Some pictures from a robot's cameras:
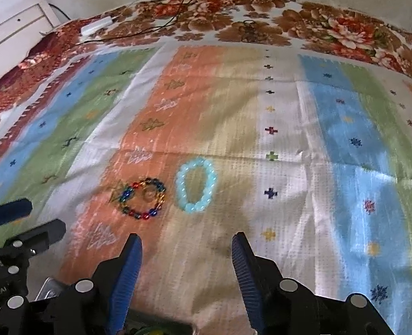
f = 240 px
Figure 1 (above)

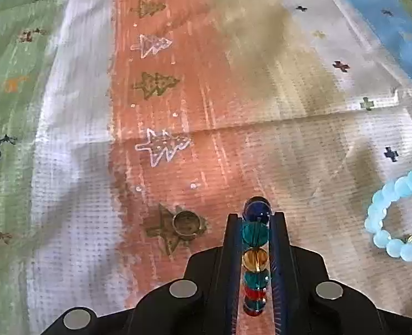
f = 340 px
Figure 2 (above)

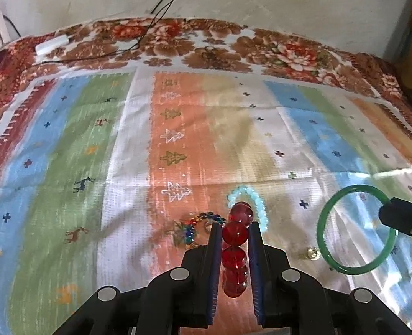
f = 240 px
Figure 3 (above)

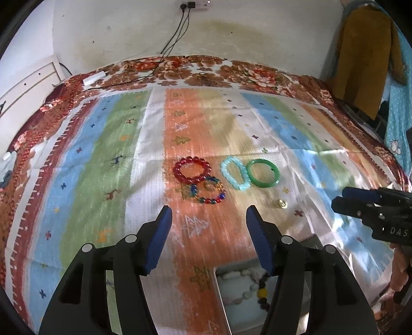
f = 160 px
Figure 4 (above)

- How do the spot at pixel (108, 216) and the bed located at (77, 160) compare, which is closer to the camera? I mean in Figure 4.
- The spot at pixel (108, 216), it seems.
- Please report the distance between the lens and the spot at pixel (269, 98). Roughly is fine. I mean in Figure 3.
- About 23 in.
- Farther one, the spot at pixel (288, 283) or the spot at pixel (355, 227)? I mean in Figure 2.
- The spot at pixel (355, 227) is farther.
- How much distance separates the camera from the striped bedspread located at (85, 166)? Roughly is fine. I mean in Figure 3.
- I'd estimate 14 in.
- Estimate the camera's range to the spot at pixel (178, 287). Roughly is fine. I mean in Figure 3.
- 3 in or so.
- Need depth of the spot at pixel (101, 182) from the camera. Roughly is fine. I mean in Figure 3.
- Depth: 13 in.
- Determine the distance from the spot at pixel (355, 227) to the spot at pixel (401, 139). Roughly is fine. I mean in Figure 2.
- My estimate is 4 in.
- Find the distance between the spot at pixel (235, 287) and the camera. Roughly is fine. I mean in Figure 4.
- Approximately 7 in.
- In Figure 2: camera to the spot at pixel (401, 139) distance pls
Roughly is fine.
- It's about 11 in away.
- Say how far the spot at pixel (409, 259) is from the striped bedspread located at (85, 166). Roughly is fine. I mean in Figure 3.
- That's roughly 22 in.
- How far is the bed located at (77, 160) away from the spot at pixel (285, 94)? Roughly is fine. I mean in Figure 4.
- Looks like 39 in.
